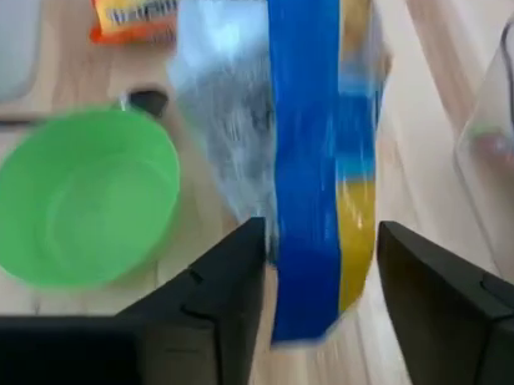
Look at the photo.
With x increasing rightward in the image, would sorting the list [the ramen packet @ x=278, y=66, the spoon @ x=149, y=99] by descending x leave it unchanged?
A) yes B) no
A)
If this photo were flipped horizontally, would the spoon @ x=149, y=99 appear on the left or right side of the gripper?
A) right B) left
A)
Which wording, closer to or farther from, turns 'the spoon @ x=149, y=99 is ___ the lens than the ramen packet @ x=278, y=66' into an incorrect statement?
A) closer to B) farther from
A)
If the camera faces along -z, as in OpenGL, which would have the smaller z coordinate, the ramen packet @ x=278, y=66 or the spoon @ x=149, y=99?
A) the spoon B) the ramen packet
A)
